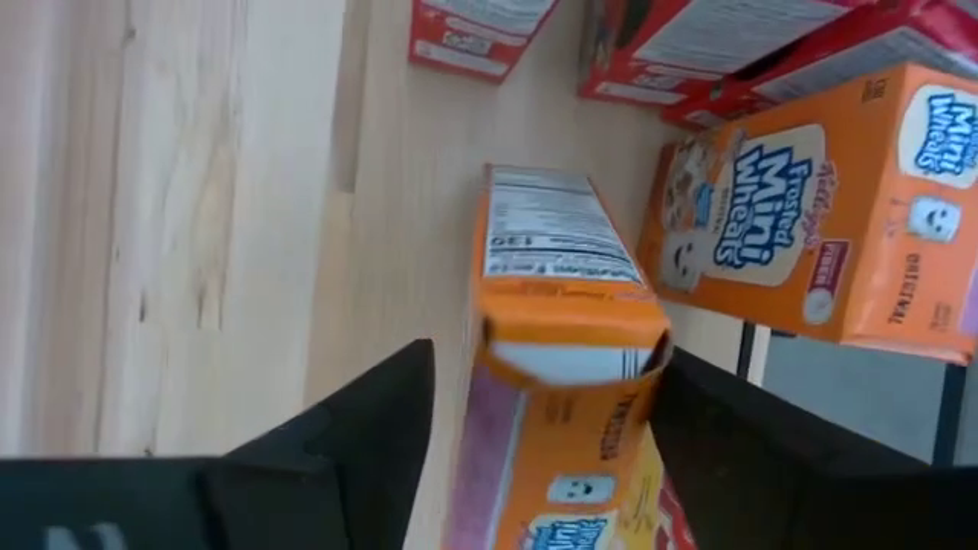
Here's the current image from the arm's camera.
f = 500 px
**Is the red box at (919, 31) to the right of the fingers?**
yes

**Quick one: is the gripper right or left of the orange box at (810, 234) in the frame?**
left

**On screen, must the orange box at (810, 234) move down or up to reach the red box at (919, 31)?**
up

